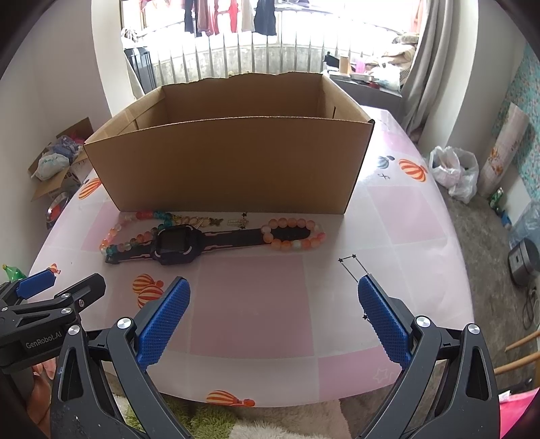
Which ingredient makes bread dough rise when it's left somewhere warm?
Yeast
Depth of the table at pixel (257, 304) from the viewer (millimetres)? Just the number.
166
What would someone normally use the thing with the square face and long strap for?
Telling the time
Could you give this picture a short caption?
Two black gripper arms reach toward a table holding a large box, a watch and beaded bracelets.
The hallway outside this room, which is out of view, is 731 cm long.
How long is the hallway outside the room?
731 cm
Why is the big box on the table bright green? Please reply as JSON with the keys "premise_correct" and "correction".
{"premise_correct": false, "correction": "The big box on the table is brown, not green."}
